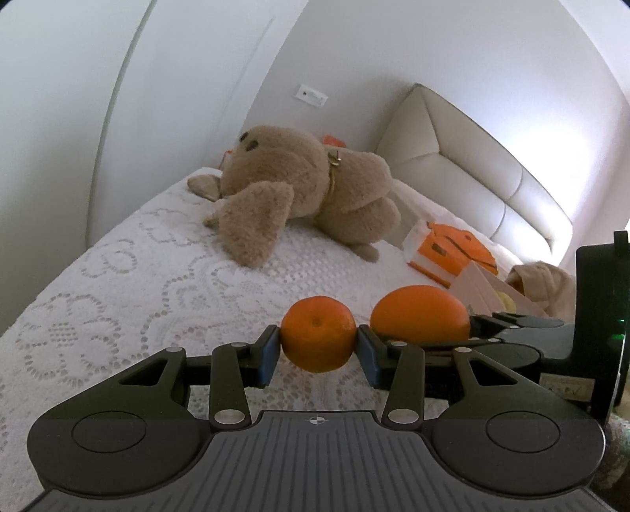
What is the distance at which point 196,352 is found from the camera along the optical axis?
144mm

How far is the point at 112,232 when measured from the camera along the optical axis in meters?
0.184

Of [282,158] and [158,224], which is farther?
[282,158]

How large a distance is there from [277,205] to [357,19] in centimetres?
163.5

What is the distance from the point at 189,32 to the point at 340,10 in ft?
4.059

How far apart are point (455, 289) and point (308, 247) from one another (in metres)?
0.217

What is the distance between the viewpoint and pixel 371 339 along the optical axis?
11.9 cm

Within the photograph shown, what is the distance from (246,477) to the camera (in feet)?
0.139

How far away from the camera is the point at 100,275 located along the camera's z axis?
14.7cm

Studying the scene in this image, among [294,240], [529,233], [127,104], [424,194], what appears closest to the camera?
[294,240]

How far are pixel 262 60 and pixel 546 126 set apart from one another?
1893 millimetres

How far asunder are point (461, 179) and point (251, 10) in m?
1.361

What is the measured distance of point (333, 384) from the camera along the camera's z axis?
0.172m

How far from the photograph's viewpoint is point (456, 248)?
415mm

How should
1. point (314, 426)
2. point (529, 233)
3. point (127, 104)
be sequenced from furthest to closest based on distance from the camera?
1. point (529, 233)
2. point (127, 104)
3. point (314, 426)

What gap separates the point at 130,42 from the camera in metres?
0.306

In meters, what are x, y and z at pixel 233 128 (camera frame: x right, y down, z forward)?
(-0.422, -0.678, 1.380)

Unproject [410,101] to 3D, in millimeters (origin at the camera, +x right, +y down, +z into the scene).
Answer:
(505, -841, 1340)

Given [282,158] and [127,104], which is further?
[127,104]

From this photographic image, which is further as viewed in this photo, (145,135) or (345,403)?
(145,135)

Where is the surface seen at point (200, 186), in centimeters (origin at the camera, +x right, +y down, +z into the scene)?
(-12.5, -8.0, 29.6)

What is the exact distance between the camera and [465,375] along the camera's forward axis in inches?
2.90

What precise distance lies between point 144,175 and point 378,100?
4.301 ft
